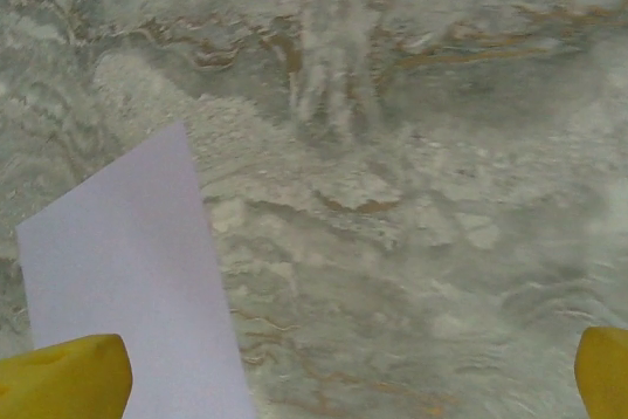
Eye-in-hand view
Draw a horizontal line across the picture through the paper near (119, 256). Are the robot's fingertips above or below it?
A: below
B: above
A
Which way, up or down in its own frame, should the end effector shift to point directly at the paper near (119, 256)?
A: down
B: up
A
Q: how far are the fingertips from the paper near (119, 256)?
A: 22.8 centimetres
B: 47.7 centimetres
A
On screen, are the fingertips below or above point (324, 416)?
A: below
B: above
B
